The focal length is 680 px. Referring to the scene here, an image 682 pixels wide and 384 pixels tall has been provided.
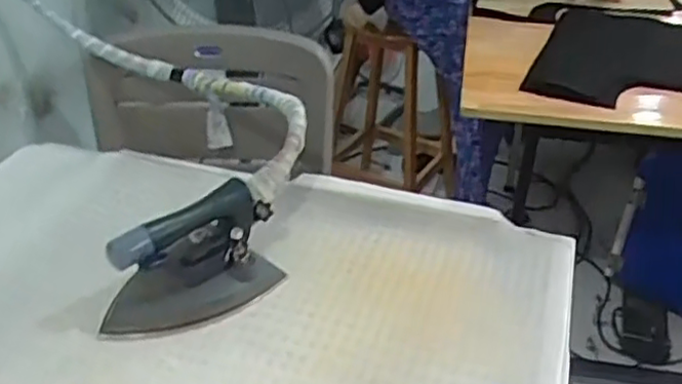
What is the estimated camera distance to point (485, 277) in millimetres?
799

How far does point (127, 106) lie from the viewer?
3.792 ft

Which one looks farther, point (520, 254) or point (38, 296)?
point (520, 254)

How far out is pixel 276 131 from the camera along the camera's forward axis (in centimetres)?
116.1

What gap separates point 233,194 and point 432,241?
25.1 cm

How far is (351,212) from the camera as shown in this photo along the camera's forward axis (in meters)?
0.881

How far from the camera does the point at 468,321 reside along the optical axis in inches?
28.88

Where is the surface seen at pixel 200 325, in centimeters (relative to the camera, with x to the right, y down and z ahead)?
(-15.3, 14.6, 74.0)

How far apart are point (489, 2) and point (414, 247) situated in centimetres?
93.8

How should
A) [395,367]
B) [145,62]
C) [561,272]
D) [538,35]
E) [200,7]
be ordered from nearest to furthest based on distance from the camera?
[395,367]
[561,272]
[145,62]
[200,7]
[538,35]

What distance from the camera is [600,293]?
6.484 feet

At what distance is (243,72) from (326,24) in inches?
56.64

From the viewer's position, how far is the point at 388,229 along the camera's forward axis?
853 mm

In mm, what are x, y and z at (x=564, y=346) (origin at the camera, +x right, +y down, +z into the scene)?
(239, 165, 721)

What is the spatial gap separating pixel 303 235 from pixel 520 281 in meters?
0.267

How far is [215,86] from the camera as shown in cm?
108.3

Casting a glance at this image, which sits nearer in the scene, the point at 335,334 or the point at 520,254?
the point at 335,334

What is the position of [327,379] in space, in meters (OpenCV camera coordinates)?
(-0.013, 0.184, 0.666)

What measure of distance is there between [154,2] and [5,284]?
65.9 centimetres

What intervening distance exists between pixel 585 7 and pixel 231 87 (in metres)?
0.968

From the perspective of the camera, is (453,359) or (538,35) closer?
(453,359)

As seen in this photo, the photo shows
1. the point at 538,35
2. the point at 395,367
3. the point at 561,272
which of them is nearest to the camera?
the point at 395,367

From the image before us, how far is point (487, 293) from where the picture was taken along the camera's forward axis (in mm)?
779
